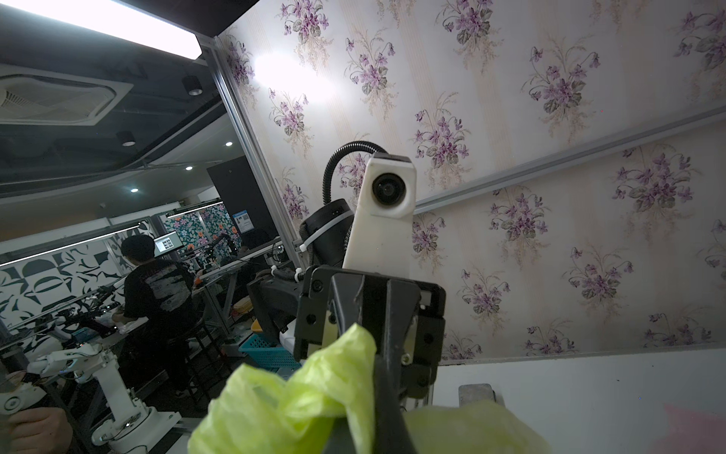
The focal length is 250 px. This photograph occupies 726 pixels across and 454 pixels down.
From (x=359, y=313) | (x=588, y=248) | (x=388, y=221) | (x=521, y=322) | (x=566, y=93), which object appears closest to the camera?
(x=359, y=313)

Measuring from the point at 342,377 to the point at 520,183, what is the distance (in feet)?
1.957

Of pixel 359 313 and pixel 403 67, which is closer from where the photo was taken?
pixel 359 313

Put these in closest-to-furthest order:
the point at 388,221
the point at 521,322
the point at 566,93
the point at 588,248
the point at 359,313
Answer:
the point at 359,313, the point at 388,221, the point at 566,93, the point at 588,248, the point at 521,322

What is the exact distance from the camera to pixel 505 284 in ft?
2.014

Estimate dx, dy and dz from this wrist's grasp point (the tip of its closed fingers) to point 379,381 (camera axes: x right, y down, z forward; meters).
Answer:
(0.004, -0.006, -0.017)

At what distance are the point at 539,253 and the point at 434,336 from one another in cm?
55.3

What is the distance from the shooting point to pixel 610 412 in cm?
42.7

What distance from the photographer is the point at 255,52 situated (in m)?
0.649

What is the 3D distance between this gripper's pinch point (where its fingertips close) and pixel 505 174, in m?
0.534

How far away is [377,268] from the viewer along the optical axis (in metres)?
0.169

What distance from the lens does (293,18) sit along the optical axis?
59.7cm

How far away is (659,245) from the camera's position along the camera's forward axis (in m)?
0.498

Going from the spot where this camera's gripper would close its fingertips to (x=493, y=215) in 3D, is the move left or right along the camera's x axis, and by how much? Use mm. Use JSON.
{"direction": "right", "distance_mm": 291}

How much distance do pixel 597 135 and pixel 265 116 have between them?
0.750m

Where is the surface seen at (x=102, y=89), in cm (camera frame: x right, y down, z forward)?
(-254.6, -122.1, 245.3)

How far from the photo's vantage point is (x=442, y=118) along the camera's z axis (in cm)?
55.7

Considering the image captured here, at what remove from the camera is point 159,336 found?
2194 millimetres

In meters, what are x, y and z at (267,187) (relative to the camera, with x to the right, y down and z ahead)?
(-0.281, -0.102, 0.727)

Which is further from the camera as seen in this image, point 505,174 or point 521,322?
point 521,322

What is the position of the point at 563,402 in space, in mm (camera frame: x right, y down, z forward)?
(364, 304, 468)

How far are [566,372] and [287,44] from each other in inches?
36.06

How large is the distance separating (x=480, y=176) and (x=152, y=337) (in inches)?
112.32

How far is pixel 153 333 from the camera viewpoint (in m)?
2.194

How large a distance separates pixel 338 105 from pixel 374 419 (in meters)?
0.642

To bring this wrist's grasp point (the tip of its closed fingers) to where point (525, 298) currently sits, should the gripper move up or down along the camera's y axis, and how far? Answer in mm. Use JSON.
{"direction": "down", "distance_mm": 112}
